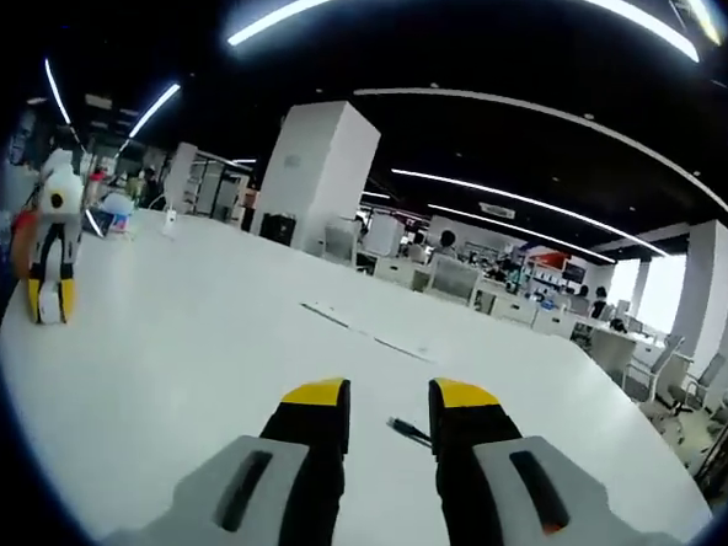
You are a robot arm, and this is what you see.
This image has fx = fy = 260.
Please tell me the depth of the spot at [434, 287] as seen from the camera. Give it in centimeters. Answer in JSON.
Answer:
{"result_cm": 232.8}
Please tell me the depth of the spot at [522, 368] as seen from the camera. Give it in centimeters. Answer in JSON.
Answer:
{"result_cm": 42.7}
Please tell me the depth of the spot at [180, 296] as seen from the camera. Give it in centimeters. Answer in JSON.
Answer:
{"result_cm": 35.4}
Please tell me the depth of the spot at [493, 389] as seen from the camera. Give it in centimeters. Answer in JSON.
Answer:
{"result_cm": 33.0}
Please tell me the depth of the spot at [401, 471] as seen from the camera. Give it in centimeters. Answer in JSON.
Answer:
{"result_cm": 16.1}
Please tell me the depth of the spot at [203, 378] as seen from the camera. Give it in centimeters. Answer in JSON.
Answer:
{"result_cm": 20.4}
